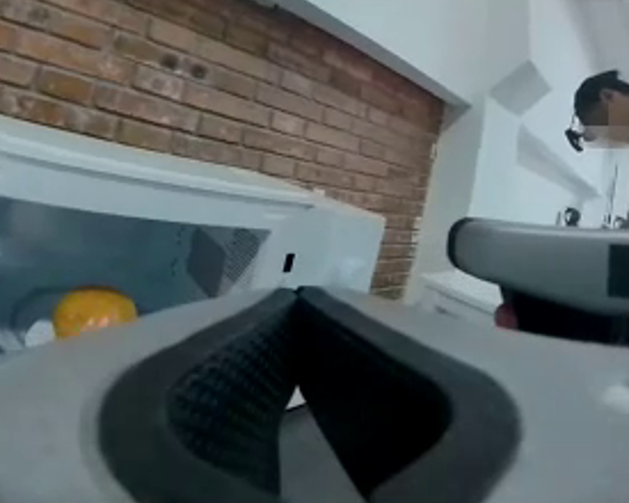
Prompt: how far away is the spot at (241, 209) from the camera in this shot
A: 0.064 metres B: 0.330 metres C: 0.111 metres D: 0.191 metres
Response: B: 0.330 metres

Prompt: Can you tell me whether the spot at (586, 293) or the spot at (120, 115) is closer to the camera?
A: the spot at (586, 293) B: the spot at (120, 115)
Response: A: the spot at (586, 293)

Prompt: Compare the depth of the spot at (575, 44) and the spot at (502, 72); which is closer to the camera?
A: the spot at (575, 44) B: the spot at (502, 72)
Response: B: the spot at (502, 72)

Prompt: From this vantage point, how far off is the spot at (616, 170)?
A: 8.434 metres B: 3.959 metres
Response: B: 3.959 metres

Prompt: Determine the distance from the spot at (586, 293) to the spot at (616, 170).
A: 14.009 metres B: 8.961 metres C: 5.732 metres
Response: C: 5.732 metres

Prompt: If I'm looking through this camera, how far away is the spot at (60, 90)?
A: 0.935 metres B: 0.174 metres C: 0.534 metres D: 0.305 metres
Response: C: 0.534 metres

